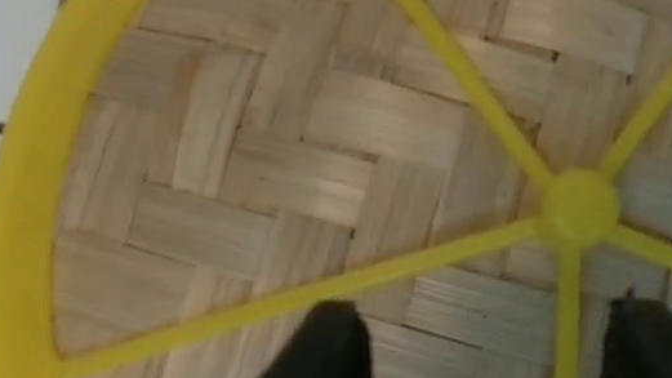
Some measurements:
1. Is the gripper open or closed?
It looks open.
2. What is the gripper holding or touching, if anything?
Nothing visible between its fingers.
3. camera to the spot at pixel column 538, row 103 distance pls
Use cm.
21
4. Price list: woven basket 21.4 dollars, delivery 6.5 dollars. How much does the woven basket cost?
21.4 dollars
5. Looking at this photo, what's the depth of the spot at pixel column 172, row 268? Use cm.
22
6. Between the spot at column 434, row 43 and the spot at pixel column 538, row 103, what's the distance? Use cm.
2
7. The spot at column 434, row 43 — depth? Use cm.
22
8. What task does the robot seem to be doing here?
It seems to be reaching toward a woven surface with a yellow spoked frame on it.
